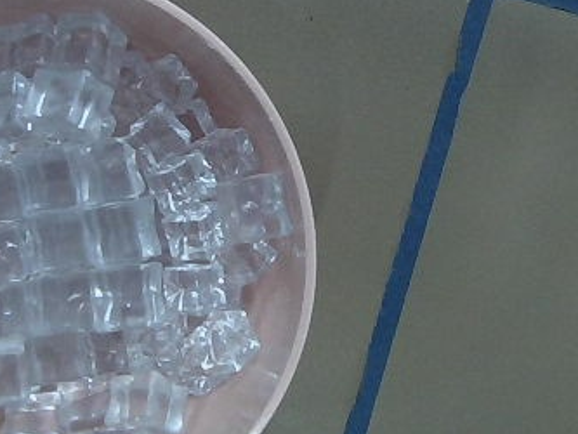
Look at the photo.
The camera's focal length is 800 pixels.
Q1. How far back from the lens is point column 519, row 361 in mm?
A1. 368mm

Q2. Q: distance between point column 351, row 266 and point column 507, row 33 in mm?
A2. 126mm

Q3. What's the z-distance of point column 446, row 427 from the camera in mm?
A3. 371mm

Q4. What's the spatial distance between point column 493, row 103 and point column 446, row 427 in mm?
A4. 150mm

